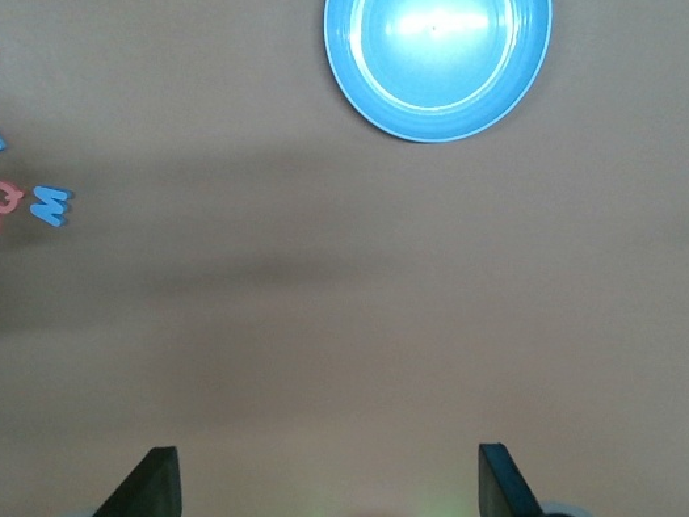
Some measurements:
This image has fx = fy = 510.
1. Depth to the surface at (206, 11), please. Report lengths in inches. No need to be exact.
18
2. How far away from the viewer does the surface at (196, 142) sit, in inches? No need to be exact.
20
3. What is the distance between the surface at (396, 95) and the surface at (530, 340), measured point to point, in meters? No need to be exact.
0.30
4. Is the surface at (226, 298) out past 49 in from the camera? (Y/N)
N.
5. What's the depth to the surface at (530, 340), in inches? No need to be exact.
22
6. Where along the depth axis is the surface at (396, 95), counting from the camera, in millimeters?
474
